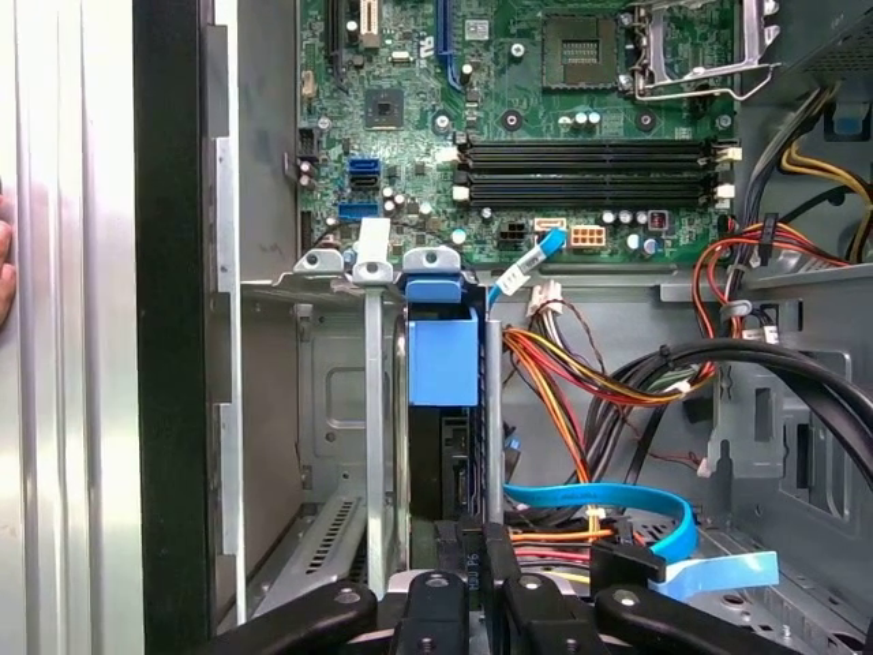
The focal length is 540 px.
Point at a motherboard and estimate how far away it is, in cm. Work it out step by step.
Position in the image: (483, 123)
Endpoints: (299, 133), (733, 133)
Size in pixels = 733 - 299 = 434 px
Physical size: about 24.5 cm
Depth = focal length * physical size / size in pixels = 540 * 24.5 / 434 = 30.5 cm
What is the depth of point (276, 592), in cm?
19.8
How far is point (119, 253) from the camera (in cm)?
32.4
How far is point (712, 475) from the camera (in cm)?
31.9
